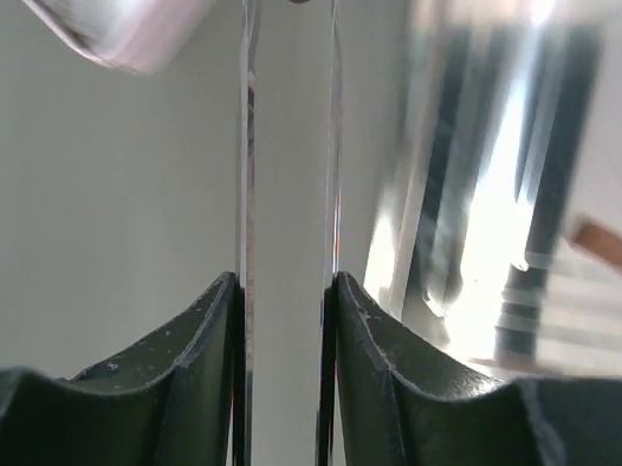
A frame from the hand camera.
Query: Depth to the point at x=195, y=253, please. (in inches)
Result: ~13.4 in.
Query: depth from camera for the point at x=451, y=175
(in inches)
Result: ~12.0 in.
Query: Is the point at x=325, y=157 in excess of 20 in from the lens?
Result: No.
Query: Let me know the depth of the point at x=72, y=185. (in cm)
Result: ~34.4 cm.
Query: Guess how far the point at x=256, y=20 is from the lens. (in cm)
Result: ~30.3 cm.
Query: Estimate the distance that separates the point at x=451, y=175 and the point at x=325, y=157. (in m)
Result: ~0.083 m.
